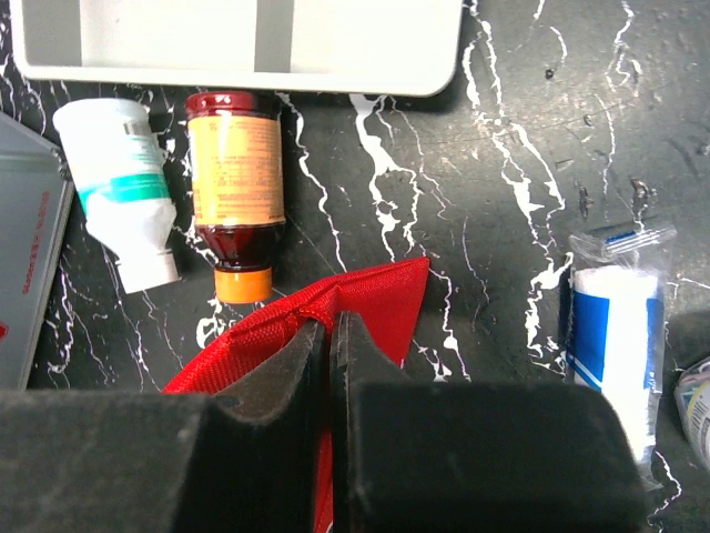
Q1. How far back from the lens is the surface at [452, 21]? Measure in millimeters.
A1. About 163 millimeters from the camera.

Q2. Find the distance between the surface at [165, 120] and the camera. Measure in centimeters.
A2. 25.1 centimeters.

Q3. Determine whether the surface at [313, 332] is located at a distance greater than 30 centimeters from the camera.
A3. No.

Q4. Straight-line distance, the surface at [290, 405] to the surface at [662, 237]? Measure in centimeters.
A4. My estimate is 17.3 centimeters.

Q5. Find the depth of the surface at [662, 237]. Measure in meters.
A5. About 0.172 meters from the camera.

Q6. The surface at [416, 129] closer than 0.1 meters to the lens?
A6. No.

